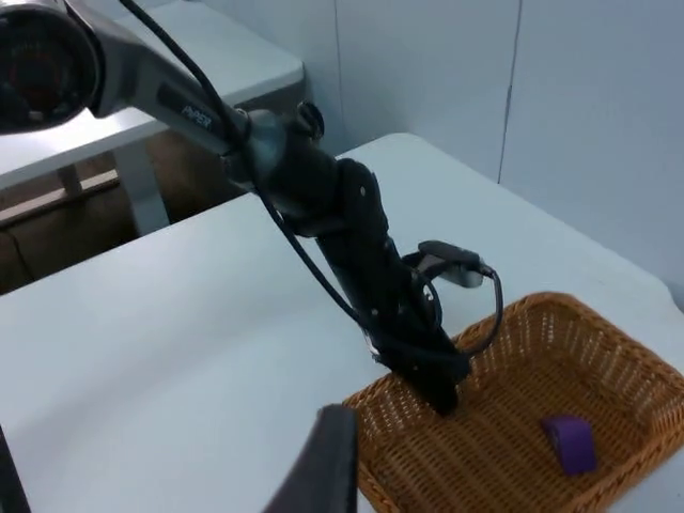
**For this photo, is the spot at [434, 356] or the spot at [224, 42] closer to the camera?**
the spot at [434, 356]

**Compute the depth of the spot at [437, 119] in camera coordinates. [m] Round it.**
1.01 metres

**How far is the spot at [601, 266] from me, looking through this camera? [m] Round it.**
0.81 metres

